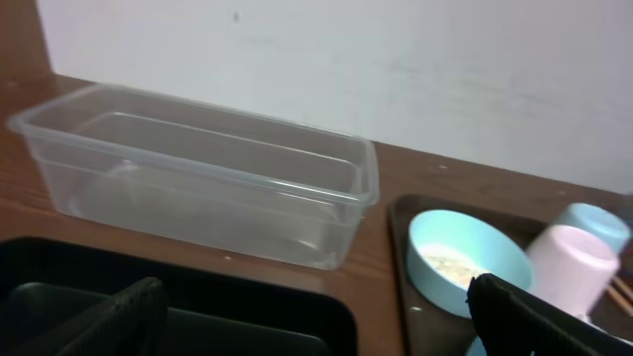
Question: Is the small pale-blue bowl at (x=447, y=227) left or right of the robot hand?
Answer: Right.

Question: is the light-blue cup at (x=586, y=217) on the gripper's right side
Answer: Yes.

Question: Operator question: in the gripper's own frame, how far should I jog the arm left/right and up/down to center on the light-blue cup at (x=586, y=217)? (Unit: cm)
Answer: Right 28.2 centimetres / down 11.1 centimetres.

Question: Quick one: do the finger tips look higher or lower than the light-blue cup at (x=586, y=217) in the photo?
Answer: Lower.

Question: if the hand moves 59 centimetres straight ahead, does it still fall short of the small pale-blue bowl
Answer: No.

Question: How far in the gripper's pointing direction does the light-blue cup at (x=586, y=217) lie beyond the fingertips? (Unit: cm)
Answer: 21.2 centimetres.

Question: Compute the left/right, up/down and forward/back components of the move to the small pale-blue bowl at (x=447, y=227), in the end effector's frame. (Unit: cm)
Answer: Right 14.9 centimetres / down 14.2 centimetres / forward 23.6 centimetres.

